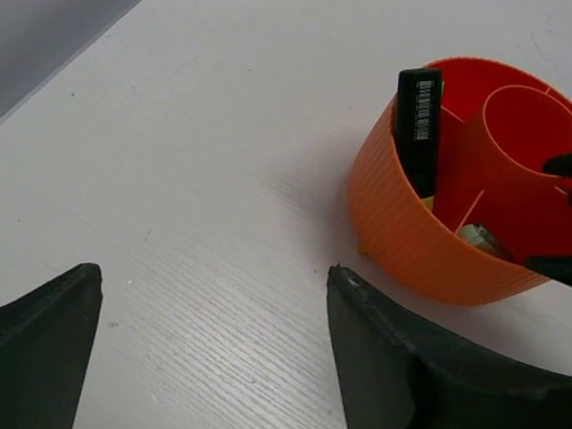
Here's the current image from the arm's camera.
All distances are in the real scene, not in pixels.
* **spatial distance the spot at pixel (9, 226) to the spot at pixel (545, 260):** 31cm
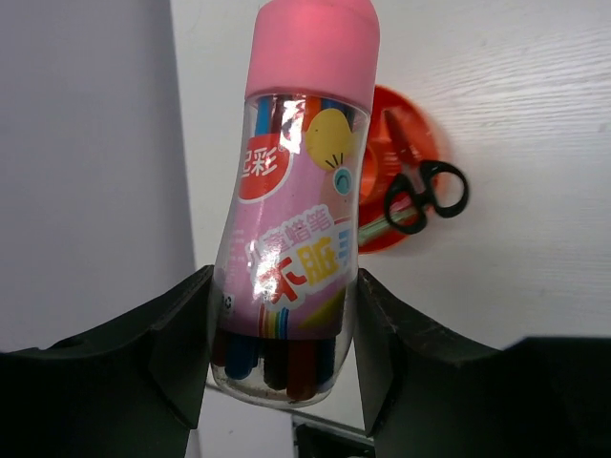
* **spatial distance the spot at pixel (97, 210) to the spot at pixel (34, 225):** 8cm
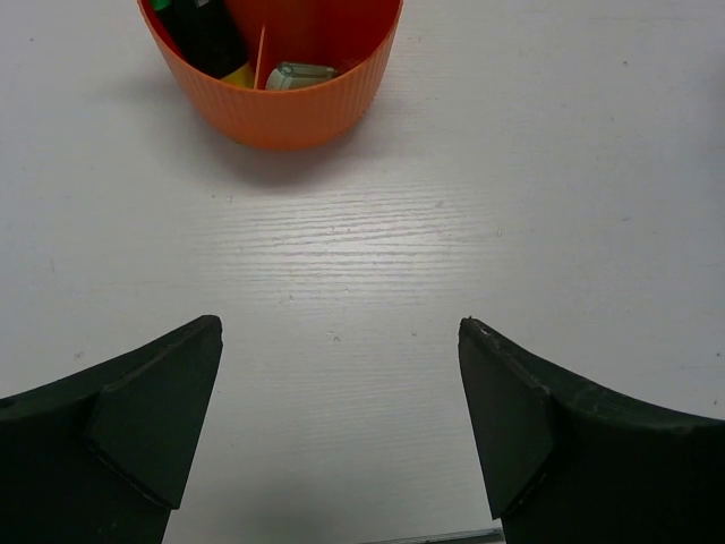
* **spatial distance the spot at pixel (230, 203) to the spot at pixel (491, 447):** 26cm
